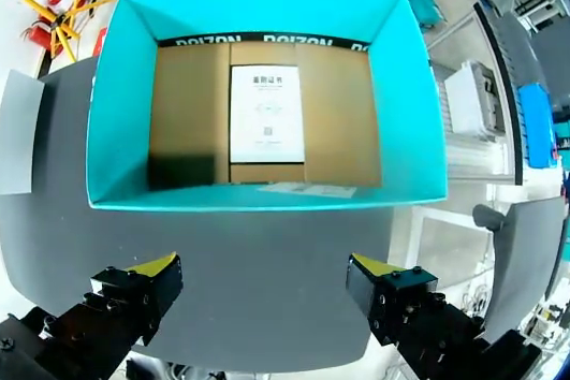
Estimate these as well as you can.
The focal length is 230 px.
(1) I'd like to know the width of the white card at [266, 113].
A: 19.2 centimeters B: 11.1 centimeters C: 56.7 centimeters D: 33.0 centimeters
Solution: B
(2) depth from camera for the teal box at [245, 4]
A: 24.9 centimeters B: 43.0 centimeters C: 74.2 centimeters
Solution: A
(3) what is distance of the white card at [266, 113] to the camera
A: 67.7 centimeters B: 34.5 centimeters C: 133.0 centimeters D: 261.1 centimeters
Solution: B
